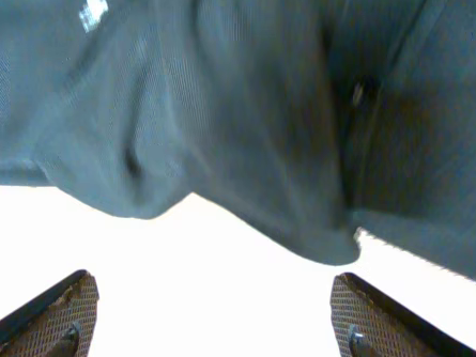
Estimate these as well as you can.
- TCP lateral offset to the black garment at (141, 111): 0.035 m left
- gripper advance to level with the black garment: 0.092 m
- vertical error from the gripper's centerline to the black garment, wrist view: 0.024 m up
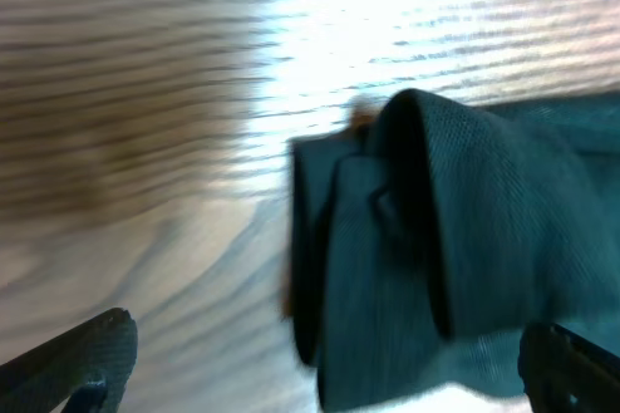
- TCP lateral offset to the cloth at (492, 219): 0.051 m right
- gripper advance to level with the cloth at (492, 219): 0.038 m
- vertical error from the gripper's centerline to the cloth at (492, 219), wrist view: 0.008 m up
